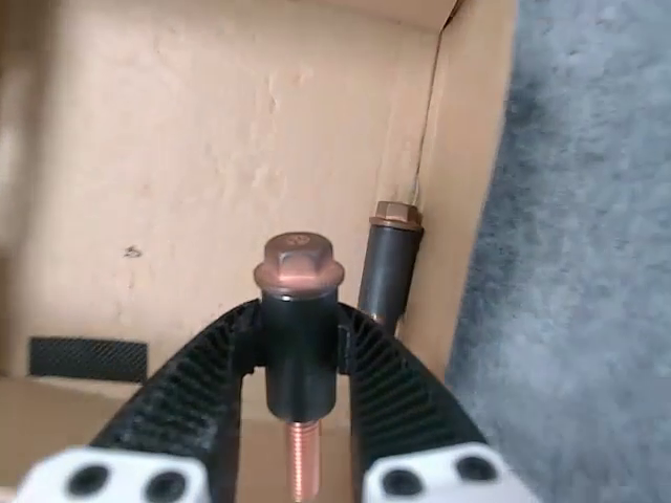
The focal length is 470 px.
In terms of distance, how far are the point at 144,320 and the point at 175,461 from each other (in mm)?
141

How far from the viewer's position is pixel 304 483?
0.14m

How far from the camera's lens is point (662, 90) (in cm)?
19.4

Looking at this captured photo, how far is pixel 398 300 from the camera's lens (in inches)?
7.51

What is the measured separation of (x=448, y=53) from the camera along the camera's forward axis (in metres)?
0.19

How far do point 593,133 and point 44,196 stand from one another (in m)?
0.23

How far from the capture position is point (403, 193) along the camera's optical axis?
19.9cm

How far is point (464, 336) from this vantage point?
0.670 feet

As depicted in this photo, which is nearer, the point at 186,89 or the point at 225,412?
the point at 225,412

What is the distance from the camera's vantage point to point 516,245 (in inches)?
7.93

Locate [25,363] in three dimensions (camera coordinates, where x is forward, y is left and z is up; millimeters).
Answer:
(211, 134, -52)

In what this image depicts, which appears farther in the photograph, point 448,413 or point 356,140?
point 356,140

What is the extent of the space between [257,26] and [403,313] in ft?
0.43

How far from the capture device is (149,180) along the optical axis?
20.2 centimetres

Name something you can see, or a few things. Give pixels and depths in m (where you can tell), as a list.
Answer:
- black cylindrical sleeve [300,355]: 0.121 m
- copper hex-head flanged bolt [300,268]: 0.115 m
- open brown cardboard box [473,158]

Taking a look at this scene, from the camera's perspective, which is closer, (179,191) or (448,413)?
(448,413)

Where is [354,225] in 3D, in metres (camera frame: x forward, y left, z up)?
(0.200, -0.011, 0.008)

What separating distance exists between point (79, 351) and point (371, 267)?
132mm
